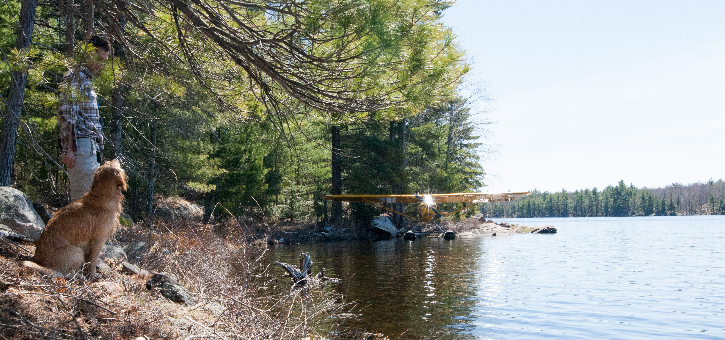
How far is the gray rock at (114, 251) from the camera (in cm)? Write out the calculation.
Edges: (99, 254), (126, 256)
Actual size ≈ 38.0 cm
Apparent size = √((126 − 99)² + (256 − 254)²) = 27 px
Focal length ≈ 420 px
Distance = focal length × actual size ÷ apparent size = 420 × 38.0 ÷ 27 = 591.1 cm
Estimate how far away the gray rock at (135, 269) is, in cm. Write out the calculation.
Edges: (121, 266), (150, 274)
Actual size ≈ 37.2 cm
Apparent size = √((150 − 121)² + (274 − 266)²) = 30 px
Distance = focal length × actual size ÷ apparent size = 420 × 37.2 ÷ 30 = 520.8 cm
